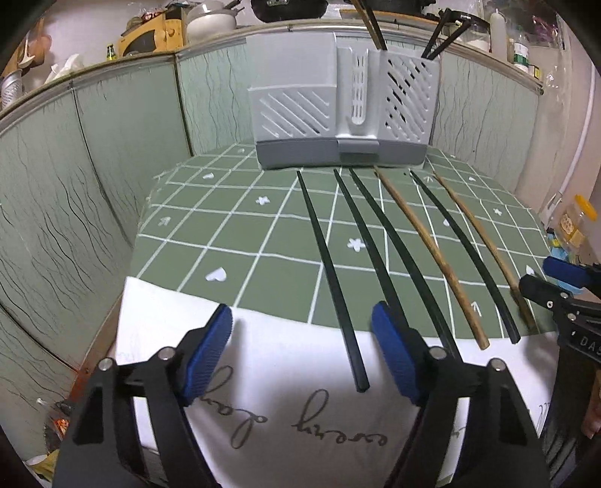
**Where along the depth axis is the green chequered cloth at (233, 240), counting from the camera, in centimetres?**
About 19 centimetres

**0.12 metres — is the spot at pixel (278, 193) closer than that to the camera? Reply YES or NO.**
NO

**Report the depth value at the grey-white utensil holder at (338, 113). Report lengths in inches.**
About 10 inches

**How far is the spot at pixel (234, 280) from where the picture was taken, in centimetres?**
About 16 centimetres

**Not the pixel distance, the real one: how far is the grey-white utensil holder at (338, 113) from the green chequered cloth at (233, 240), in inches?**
About 8 inches

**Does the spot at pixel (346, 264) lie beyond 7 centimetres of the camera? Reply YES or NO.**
YES

